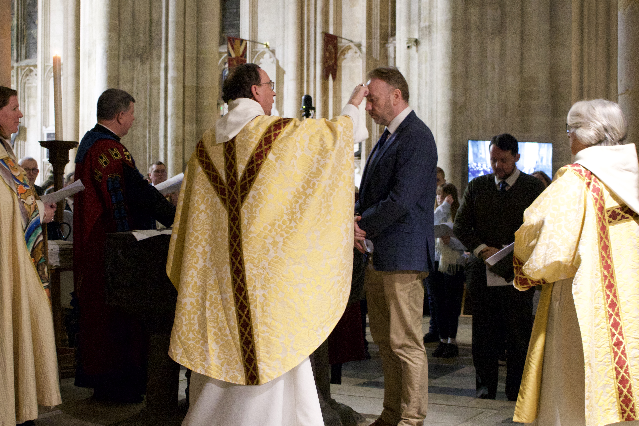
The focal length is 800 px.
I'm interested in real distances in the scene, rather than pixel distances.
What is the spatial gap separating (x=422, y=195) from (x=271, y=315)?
3.00 ft

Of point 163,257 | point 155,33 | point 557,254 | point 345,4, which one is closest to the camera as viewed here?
point 557,254

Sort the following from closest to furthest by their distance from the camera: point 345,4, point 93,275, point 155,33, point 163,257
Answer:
point 163,257, point 93,275, point 155,33, point 345,4

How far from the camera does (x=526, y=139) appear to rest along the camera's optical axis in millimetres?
11419

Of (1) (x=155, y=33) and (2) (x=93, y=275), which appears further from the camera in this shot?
(1) (x=155, y=33)

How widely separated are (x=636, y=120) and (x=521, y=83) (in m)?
8.03

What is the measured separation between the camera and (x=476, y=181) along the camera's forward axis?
503 centimetres

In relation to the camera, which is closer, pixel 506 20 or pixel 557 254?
pixel 557 254

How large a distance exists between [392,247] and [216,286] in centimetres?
82

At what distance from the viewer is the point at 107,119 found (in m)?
4.54

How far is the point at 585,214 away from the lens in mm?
3027

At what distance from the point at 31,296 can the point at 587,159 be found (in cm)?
260

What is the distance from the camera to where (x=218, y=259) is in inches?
136

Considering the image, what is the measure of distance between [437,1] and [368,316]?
7487mm

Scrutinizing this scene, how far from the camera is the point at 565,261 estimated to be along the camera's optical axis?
3.00 metres

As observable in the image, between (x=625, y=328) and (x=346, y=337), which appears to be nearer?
(x=625, y=328)

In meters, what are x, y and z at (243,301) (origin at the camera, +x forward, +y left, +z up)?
(3.39, 0.32, -0.37)

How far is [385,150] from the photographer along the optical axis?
3.78 meters

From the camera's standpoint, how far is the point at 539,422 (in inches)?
125

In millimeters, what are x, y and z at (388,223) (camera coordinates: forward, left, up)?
(3633, -314, -46)

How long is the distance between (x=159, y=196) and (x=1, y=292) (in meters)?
0.99

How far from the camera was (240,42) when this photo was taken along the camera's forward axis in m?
18.0

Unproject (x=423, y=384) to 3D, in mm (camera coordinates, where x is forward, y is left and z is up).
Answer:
(3676, -473, -785)
